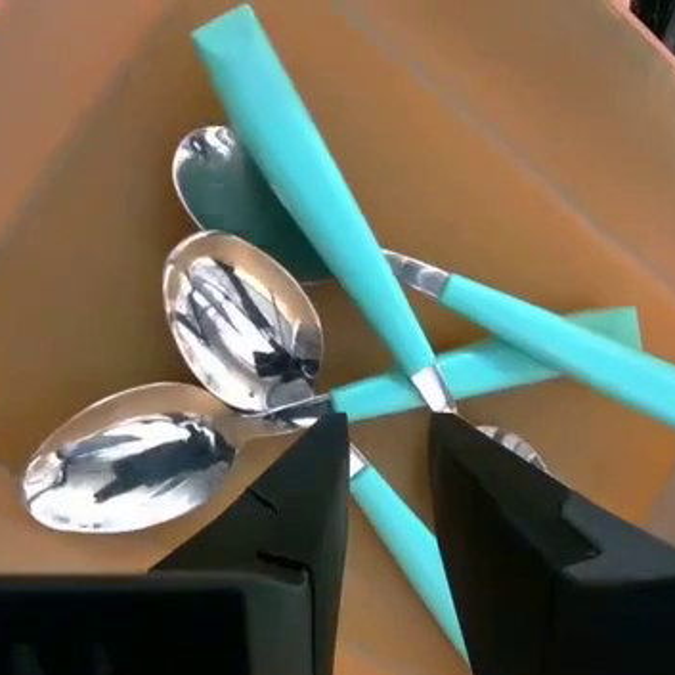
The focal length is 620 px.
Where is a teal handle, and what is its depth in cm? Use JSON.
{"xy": [266, 113], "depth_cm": 15.4}
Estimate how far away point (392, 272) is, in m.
0.186
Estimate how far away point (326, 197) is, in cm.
16.2
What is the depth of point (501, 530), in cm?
7.4
